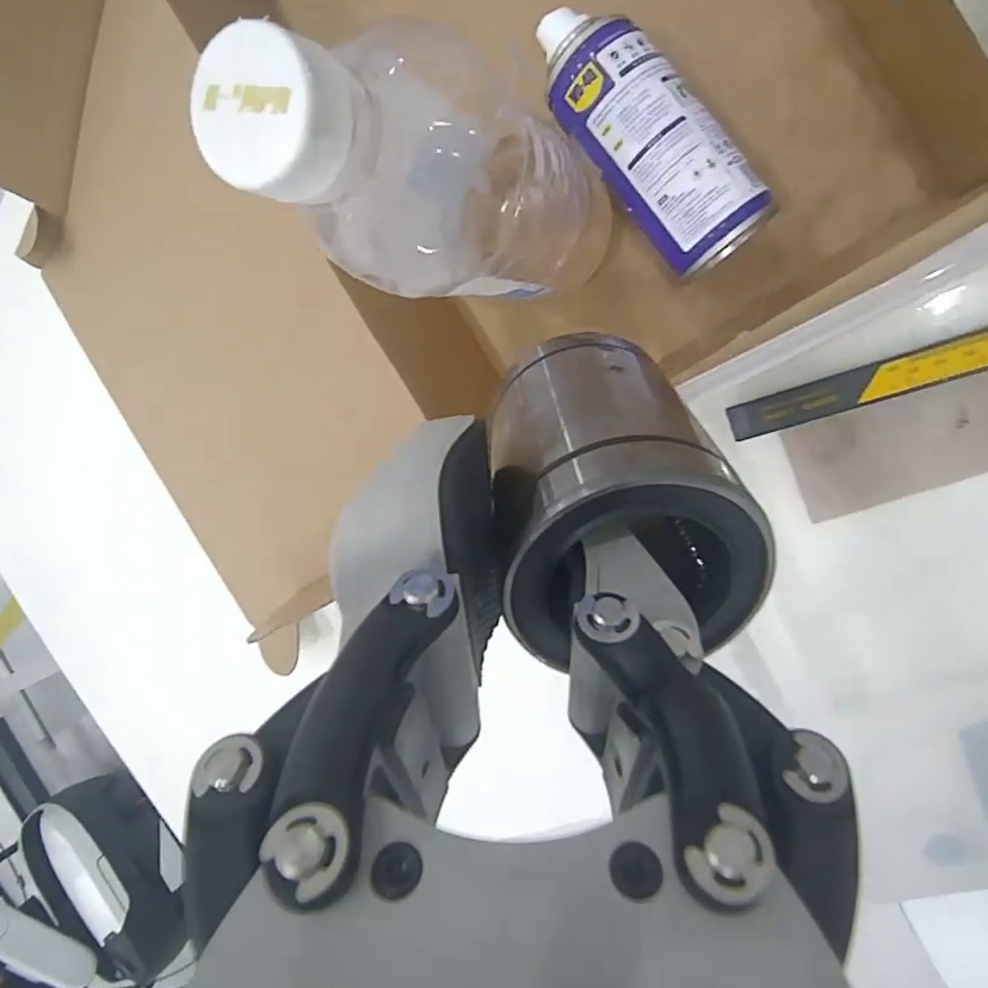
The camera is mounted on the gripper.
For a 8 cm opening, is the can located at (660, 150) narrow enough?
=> Yes.
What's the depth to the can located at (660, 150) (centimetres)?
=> Roughly 20.0 cm.
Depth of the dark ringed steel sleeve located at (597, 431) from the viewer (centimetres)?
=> Roughly 11.9 cm.
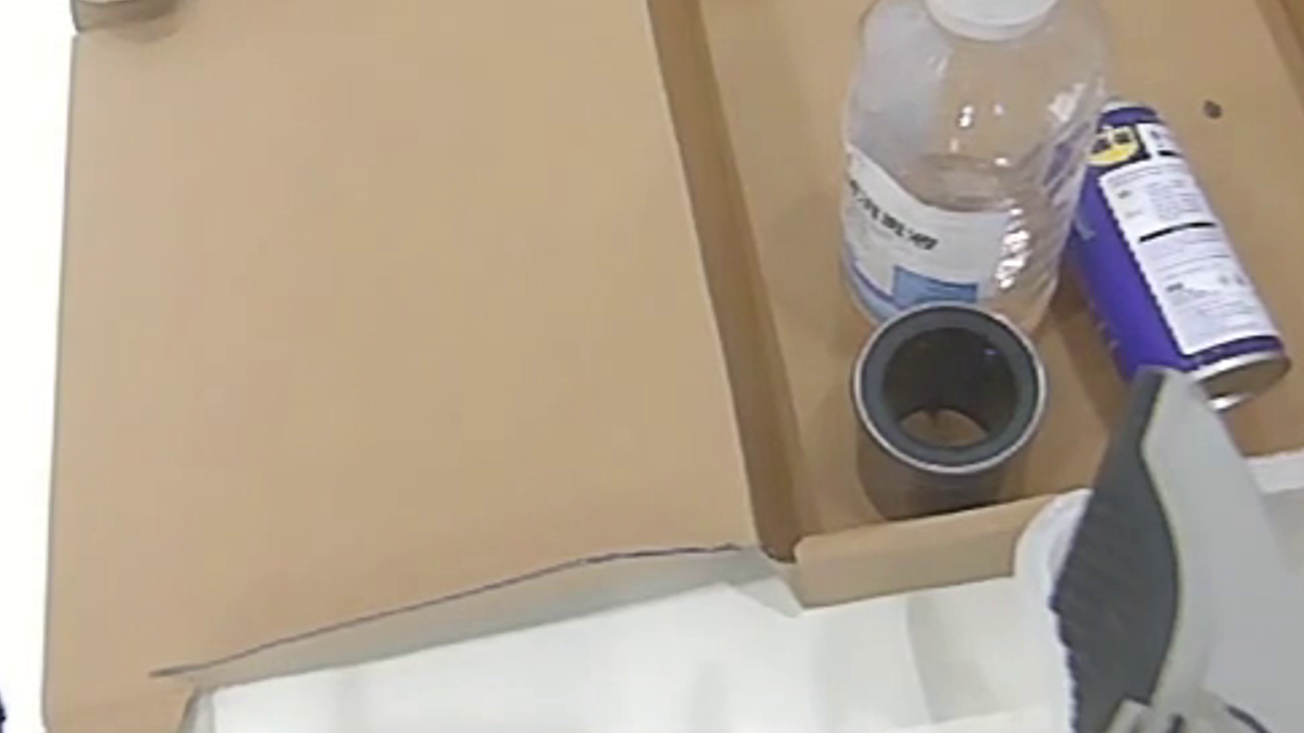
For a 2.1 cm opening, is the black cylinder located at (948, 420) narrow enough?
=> No.
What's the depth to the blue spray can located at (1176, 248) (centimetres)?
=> Roughly 37.5 cm.
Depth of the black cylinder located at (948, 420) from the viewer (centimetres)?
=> Roughly 37.2 cm.
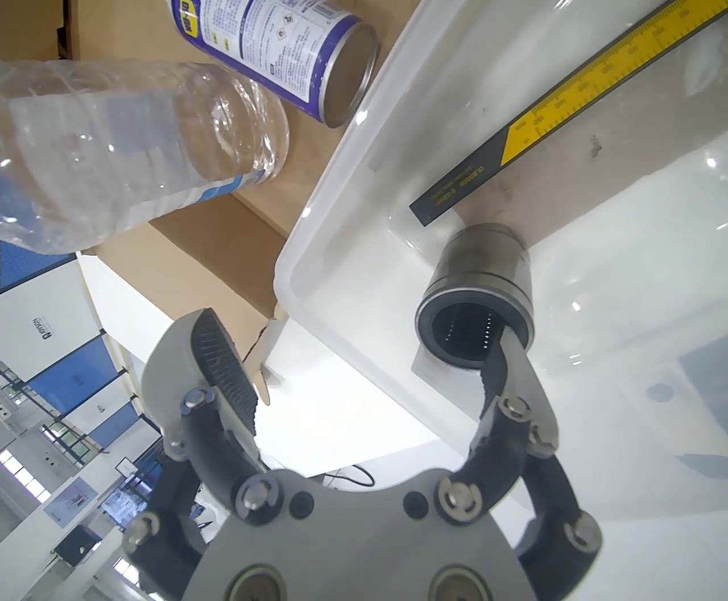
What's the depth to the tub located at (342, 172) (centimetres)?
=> Roughly 7.8 cm.
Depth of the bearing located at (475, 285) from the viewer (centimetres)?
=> Roughly 11.4 cm.
